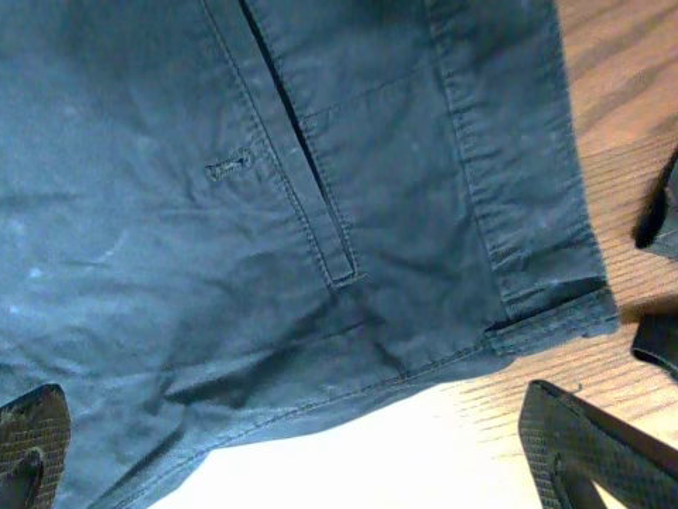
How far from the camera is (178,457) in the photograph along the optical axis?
0.258 meters

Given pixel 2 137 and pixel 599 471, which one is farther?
pixel 2 137

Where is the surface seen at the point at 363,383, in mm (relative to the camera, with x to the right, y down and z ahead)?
(13, 70, 252)

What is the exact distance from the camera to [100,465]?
0.255 meters

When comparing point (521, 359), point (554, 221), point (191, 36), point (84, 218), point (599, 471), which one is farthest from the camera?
point (521, 359)

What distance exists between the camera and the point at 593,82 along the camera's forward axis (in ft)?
0.688

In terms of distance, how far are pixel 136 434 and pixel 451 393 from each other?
0.178 m

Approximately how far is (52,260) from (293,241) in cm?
11.9

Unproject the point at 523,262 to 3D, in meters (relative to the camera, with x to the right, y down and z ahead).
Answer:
(0.089, 0.004, 0.234)

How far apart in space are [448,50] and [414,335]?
5.37 inches

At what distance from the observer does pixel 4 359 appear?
0.741 feet

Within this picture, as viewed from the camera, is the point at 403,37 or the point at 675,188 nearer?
the point at 403,37

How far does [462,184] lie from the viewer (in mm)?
219

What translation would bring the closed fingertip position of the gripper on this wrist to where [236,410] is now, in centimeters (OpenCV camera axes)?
(-4.7, 5.2, 15.6)

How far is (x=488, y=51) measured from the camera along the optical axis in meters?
0.200

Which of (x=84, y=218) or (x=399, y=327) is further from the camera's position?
(x=399, y=327)

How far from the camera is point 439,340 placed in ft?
0.806

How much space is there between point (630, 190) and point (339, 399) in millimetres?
176

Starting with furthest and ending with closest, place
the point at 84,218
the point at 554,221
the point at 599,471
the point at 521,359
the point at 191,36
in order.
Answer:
the point at 521,359 → the point at 554,221 → the point at 84,218 → the point at 191,36 → the point at 599,471

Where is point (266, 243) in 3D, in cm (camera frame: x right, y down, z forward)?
(-3.5, -0.5, 21.9)

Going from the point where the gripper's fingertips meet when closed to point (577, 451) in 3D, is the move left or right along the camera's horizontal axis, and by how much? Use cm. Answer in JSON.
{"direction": "right", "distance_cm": 5.0}

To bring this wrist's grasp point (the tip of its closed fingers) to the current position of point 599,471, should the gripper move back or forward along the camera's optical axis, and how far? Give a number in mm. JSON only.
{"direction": "back", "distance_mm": 18}

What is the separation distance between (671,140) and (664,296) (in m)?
0.079

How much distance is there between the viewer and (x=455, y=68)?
20.2 cm

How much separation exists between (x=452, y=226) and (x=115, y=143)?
0.529 ft

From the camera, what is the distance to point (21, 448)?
0.075 meters

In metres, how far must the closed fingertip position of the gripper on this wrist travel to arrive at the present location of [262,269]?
0.135
